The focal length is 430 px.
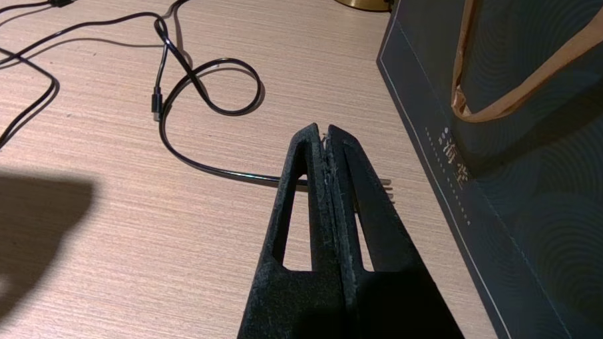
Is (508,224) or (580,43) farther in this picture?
(508,224)

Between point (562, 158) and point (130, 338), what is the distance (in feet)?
0.82

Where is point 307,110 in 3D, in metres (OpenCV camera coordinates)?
(0.005, -0.052, 0.373)

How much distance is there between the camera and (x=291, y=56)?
0.42 metres

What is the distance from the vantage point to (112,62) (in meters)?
0.38

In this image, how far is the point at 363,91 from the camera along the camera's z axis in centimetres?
39.7

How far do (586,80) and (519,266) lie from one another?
113 mm

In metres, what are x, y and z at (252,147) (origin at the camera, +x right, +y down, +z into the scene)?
(-0.040, -0.018, 0.341)

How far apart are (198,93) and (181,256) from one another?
15.5 centimetres

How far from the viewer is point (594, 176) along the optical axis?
0.638ft

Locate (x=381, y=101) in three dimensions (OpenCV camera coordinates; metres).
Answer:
(0.073, -0.063, 0.392)

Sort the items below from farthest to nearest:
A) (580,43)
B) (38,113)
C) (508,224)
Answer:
(38,113) > (508,224) > (580,43)

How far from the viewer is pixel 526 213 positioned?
24.1cm

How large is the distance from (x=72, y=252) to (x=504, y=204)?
270 mm

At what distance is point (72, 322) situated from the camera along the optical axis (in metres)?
0.25

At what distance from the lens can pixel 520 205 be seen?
0.801 feet

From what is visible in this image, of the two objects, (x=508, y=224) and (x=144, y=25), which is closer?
(x=508, y=224)

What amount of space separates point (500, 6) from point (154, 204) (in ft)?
0.82

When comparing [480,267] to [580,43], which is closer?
[580,43]

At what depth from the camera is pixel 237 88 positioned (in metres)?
0.38

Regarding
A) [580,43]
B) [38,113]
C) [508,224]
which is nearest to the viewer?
[580,43]

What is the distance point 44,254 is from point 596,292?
1.008 feet

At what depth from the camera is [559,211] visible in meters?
0.22
